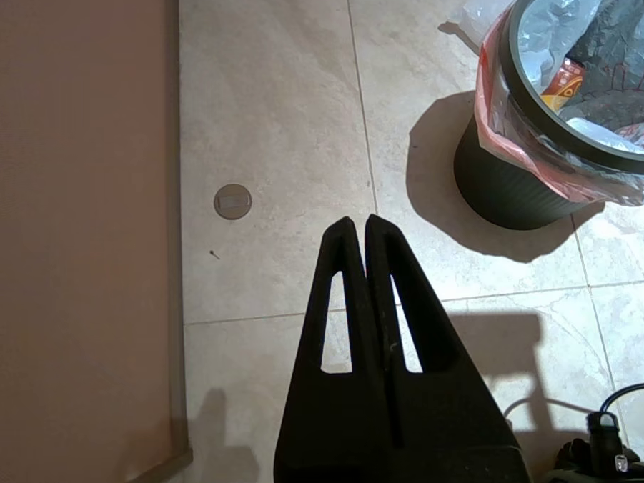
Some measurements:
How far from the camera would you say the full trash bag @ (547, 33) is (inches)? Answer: 20.2 in.
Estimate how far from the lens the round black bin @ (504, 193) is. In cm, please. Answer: 61.6 cm.
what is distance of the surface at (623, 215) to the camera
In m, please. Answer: 0.732 m.
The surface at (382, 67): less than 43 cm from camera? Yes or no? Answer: No.
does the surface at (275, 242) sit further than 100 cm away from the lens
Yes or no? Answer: No.
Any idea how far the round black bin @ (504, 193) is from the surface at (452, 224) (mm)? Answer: 115 mm.
